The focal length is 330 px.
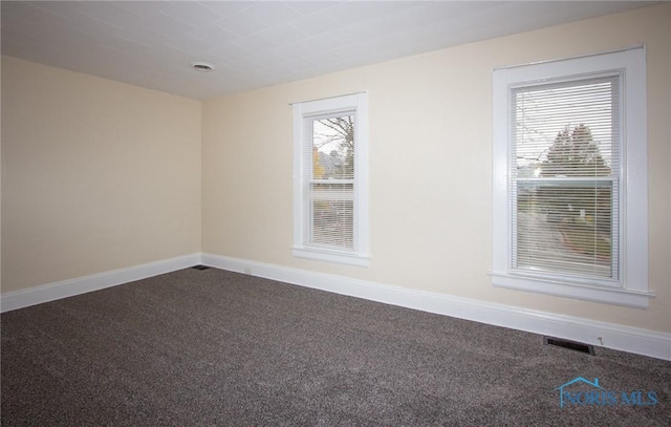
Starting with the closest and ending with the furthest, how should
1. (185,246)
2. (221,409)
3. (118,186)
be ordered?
(221,409) < (118,186) < (185,246)

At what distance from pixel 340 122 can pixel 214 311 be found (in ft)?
8.10

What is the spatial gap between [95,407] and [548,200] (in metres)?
3.48

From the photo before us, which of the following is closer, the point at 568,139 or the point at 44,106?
the point at 568,139

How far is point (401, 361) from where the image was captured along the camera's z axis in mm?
2328

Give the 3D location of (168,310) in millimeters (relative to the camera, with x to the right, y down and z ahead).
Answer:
(-1660, 957, 3262)

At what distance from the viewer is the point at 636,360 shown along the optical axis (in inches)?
92.2

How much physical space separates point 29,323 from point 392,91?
4.02 m

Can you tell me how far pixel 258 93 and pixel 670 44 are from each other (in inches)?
158

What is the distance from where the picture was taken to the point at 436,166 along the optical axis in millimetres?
3180

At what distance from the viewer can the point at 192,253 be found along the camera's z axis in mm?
5027

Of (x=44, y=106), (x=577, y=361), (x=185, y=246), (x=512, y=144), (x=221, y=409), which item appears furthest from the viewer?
(x=185, y=246)

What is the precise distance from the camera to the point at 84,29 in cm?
267

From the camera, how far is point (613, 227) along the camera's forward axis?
8.36 feet

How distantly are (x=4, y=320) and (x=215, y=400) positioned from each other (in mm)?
2572

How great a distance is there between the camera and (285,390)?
1.99 meters

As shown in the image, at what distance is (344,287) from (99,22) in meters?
3.28

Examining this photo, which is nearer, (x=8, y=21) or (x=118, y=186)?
(x=8, y=21)

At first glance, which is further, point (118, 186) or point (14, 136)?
point (118, 186)

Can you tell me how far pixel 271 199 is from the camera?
14.3 ft

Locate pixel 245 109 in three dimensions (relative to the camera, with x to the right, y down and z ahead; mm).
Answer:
(-1237, -1433, 4535)

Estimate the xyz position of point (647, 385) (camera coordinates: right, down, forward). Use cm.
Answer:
(194, 107, 204)

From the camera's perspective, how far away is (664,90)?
7.66 ft
